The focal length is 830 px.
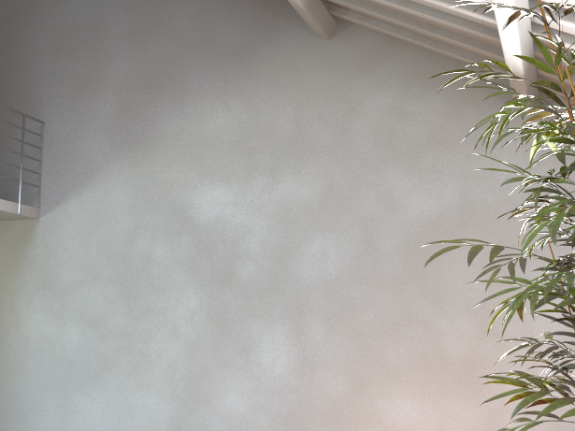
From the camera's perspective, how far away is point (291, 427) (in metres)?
7.55

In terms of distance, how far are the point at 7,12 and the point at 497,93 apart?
7.75 meters

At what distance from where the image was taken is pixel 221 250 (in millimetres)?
8014

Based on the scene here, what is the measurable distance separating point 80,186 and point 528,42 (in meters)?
4.83

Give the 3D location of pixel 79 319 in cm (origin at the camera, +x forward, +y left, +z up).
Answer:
(840, 212, -106)

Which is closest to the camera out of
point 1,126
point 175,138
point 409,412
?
point 409,412

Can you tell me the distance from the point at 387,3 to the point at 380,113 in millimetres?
1299

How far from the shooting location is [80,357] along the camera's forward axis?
328 inches

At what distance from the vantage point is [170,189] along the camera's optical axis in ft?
27.2

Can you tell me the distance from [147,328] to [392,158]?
2.91m

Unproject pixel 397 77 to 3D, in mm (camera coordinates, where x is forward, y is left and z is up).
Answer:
(7704, -1016, 1277)

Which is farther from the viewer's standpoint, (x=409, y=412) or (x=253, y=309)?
(x=253, y=309)

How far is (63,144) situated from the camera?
8.76 metres

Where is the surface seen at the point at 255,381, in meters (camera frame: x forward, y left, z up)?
(7.72, 0.30, -1.55)

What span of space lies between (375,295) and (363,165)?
1.20 metres

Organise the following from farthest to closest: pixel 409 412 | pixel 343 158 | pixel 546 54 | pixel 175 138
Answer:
pixel 175 138
pixel 343 158
pixel 409 412
pixel 546 54

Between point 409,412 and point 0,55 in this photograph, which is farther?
point 0,55

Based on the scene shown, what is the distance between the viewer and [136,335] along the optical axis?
8.17 meters

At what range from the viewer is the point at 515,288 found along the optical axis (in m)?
2.62

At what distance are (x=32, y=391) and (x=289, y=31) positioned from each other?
14.7ft

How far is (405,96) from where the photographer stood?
25.1ft

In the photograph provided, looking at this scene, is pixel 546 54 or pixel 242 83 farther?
pixel 242 83

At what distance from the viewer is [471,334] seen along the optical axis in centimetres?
718
